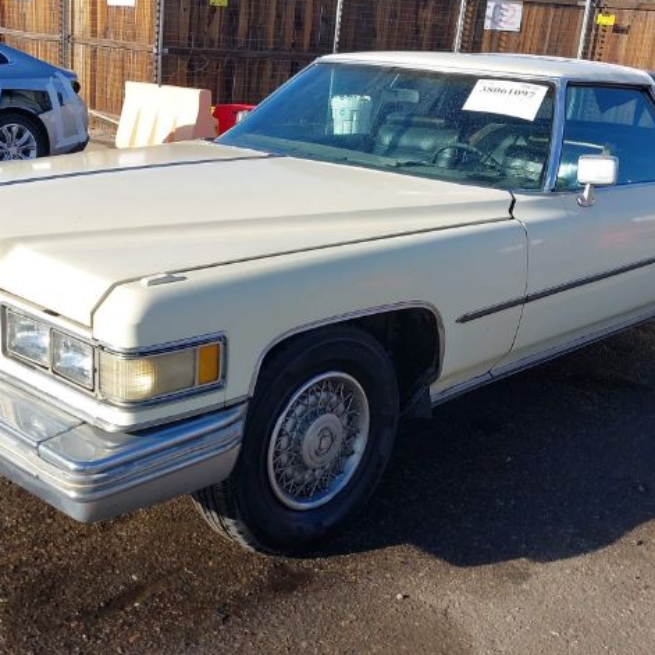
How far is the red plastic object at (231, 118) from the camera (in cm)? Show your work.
Edge pixels: (216, 134), (255, 104)
Actual span ≈ 45.9 cm
Span in pixels = √((255 − 216)² + (134 − 104)²) = 49 px
Focal length ≈ 940 px
Depth = focal length × actual span ÷ span in pixels = 940 × 45.9 ÷ 49 = 880.5 cm
